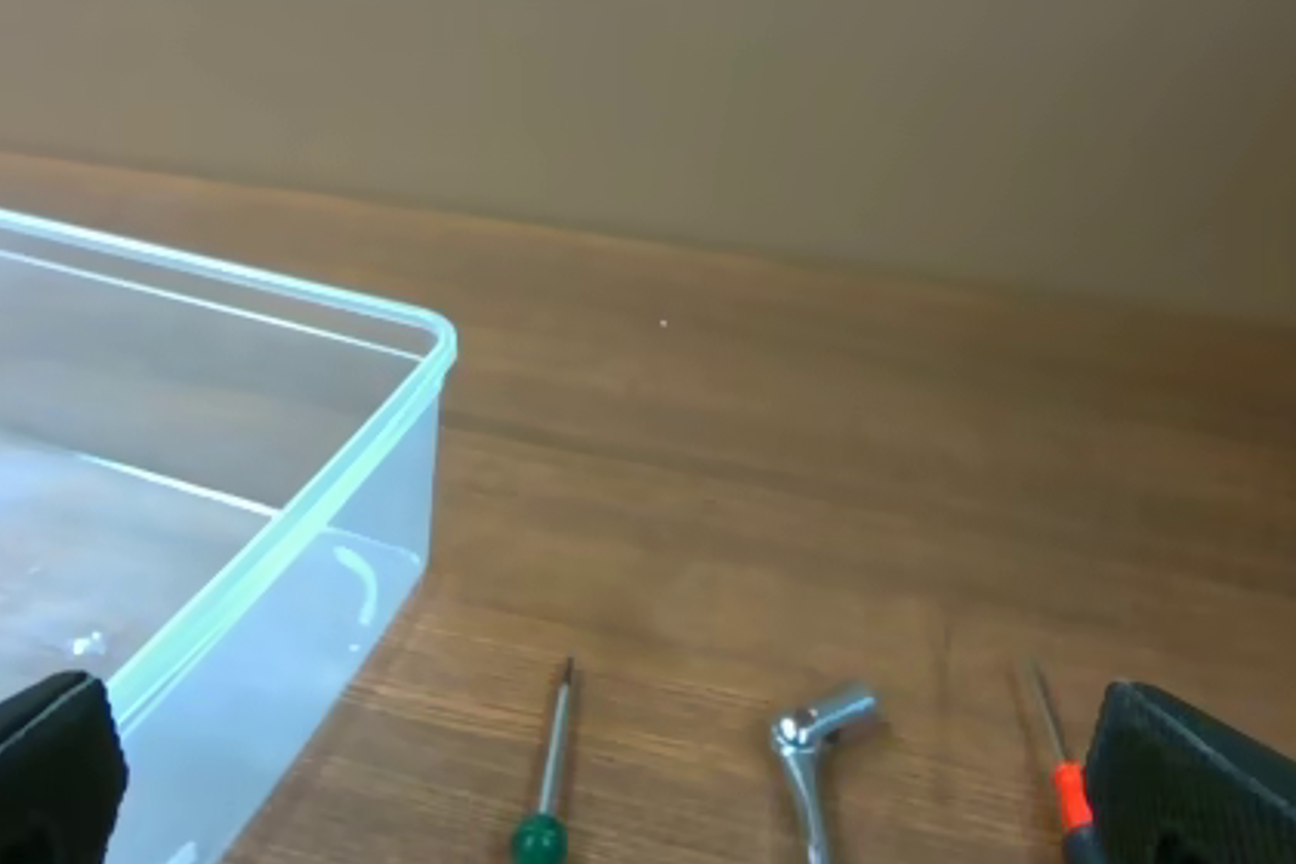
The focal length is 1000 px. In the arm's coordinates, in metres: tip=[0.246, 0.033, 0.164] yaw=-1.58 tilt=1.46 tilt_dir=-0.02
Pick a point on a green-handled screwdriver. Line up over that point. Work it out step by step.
Green-handled screwdriver: pixel (538, 843)
Spot straight below the gripper: below the image
Gap right in the image ≈ -0.006 m
Gap up in the image ≈ 0.099 m
Image right, in the arm's axes = (cos(yaw), sin(yaw)) = (cos(-1.58), sin(-1.58)) = (-0.009, -1.000)
Image up, in the arm's axes = (-sin(yaw), cos(yaw)) = (1.000, -0.009)
Move = gap right × image right + gap up × image up = -0.006 × (-0.009, -1.000) + 0.099 × (1.000, -0.009) = (0.099, 0.005) m
Target = tip + move = (0.246, 0.033) + (0.099, 0.005) = (0.345, 0.038) m
Distance to move = √(0.099² + 0.005²) = 0.099 m
Lined up before the move (within 0.02 m)? 0.099 ≥ 0.02, so no
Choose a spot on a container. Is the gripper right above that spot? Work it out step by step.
Container: pixel (32, 445)
Spot straight below the gripper: below the image
Gap right in the image ≈ -0.219 m
Gap up in the image ≈ 0.260 m
Image right, in the arm's axes = (cos(yaw), sin(yaw)) = (cos(-1.58), sin(-1.58)) = (-0.009, -1.000)
Image up, in the arm's axes = (-sin(yaw), cos(yaw)) = (1.000, -0.009)
Move = gap right × image right + gap up × image up = -0.219 × (-0.009, -1.000) + 0.260 × (1.000, -0.009) = (0.262, 0.217) m
Target = tip + move = (0.246, 0.033) + (0.262, 0.217) = (0.508, 0.250) m
Distance to move = √(0.262² + 0.217²) = 0.340 m
Lined up (within 0.02 m)? 0.340 ≥ 0.02, so no
